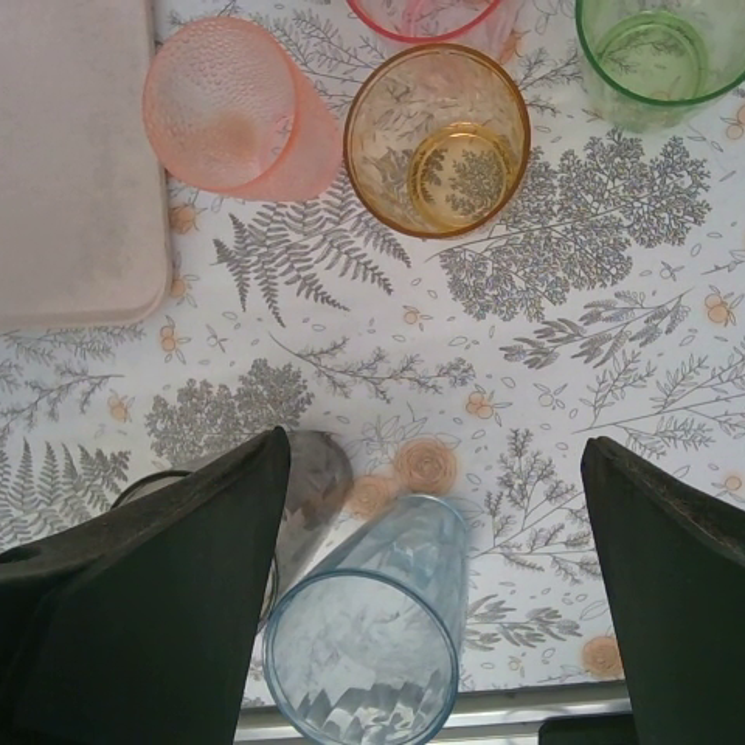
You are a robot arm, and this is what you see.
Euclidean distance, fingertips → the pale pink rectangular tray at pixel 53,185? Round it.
38 centimeters
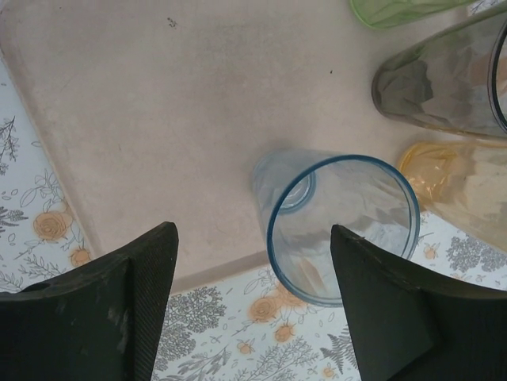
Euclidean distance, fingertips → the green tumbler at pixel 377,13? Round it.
22 centimeters
